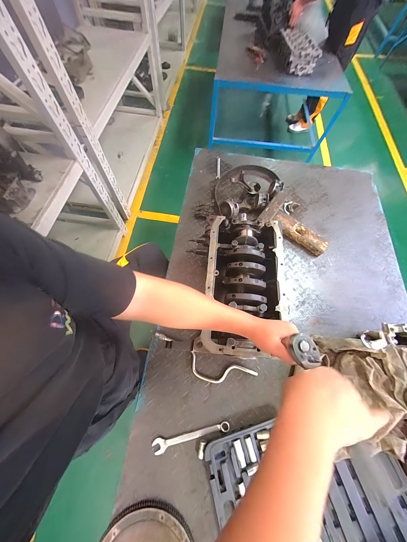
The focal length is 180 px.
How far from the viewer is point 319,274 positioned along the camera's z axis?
0.841 metres

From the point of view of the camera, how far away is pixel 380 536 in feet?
1.674

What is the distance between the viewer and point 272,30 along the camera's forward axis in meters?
1.491

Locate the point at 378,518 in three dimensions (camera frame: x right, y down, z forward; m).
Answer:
(0.494, 0.702, 0.522)

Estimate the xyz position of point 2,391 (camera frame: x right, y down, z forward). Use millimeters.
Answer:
(-174, 105, 160)

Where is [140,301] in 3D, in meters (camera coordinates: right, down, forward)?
(-0.111, 0.053, 0.326)

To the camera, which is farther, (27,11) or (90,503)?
(90,503)

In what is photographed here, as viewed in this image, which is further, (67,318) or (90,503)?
(90,503)

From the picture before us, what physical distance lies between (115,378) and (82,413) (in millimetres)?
171

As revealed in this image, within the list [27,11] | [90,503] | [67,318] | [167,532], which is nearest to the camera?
[67,318]

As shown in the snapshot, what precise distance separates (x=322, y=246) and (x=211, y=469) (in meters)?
0.925

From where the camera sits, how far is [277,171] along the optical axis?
43.18 inches

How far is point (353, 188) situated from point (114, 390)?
1396mm

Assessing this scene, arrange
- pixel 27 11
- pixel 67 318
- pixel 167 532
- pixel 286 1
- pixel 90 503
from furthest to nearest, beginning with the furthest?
pixel 286 1, pixel 90 503, pixel 27 11, pixel 167 532, pixel 67 318

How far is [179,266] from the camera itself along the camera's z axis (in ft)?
2.723

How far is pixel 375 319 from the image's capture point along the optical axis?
76.0cm

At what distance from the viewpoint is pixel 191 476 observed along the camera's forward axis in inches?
21.81

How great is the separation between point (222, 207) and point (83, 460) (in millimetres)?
1663

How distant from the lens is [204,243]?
2.336 ft

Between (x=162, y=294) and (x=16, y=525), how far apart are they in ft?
0.865

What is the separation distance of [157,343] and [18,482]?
21.14 inches

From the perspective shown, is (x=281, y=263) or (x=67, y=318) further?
(x=281, y=263)

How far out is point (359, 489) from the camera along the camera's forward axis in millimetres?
547
